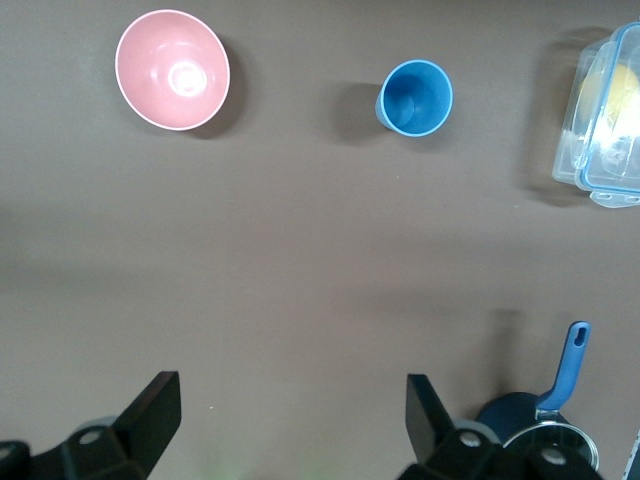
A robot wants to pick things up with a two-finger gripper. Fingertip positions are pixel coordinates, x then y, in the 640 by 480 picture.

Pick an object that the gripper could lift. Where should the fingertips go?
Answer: [[415, 55], [442, 127]]

